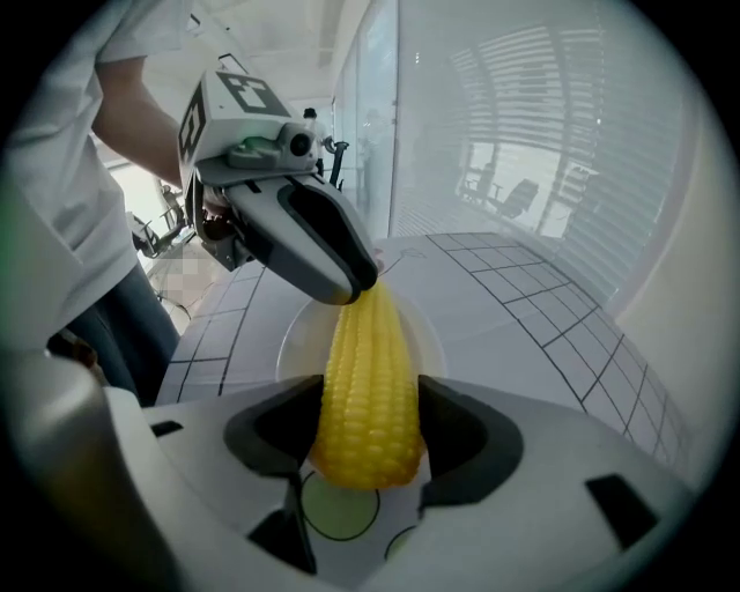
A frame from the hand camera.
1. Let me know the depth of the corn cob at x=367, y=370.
81 mm
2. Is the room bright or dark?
Bright
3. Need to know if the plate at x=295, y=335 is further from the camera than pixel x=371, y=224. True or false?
False
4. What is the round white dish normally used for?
Holding or serving food
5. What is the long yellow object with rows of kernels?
A corn cob
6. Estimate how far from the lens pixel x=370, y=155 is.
1172 mm
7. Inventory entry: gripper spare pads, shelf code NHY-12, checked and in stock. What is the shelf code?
NHY-12
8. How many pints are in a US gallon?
There are 8 US pints in a US gallon.
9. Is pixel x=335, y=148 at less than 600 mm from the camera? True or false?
False
